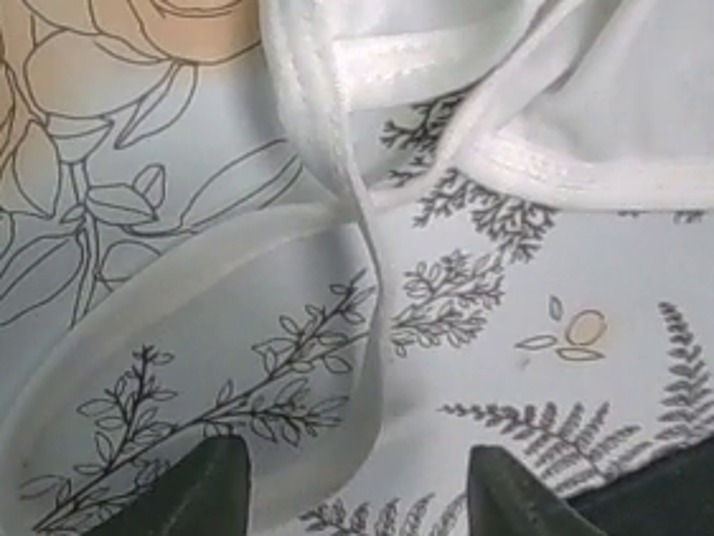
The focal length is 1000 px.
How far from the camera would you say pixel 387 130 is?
13.9 centimetres

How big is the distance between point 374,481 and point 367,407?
0.016 meters

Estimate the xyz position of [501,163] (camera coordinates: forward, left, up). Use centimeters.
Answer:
(14.5, -2.1, 1.5)

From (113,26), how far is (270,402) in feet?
0.201

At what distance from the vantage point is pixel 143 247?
0.133 metres

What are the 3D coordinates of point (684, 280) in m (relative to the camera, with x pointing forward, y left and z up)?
(0.174, -0.057, -0.002)

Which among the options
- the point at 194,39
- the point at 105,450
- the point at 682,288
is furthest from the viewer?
the point at 682,288

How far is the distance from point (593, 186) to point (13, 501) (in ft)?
0.326

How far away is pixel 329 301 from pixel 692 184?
0.064m

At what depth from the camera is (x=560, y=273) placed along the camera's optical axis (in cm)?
16.3

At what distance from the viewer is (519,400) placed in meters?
0.173

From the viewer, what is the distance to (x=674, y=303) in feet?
0.578

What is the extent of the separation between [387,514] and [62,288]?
0.073 meters

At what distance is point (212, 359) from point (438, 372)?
39 millimetres

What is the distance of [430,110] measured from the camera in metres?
0.141

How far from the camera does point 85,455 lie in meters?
0.145

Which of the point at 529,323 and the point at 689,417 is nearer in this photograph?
the point at 529,323

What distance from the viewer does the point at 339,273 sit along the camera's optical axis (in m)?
0.147

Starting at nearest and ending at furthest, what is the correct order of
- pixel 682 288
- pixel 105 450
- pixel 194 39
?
pixel 194 39
pixel 105 450
pixel 682 288

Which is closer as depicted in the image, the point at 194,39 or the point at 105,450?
the point at 194,39

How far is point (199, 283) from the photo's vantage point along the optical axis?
0.139 meters

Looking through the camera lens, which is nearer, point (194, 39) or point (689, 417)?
point (194, 39)

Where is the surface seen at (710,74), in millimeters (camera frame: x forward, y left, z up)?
(156, -55, 30)
